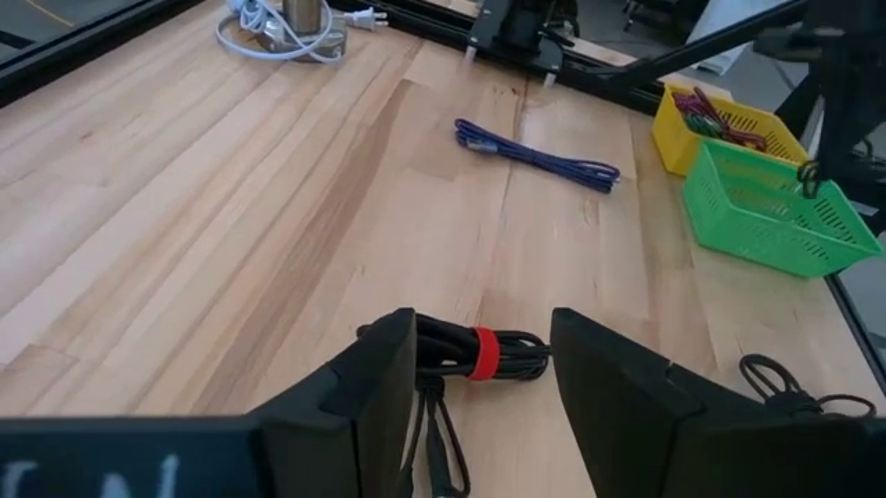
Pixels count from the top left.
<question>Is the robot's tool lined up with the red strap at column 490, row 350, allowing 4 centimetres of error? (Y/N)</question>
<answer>N.</answer>
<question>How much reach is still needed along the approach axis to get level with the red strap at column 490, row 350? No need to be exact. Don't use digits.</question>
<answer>Thirteen centimetres.</answer>
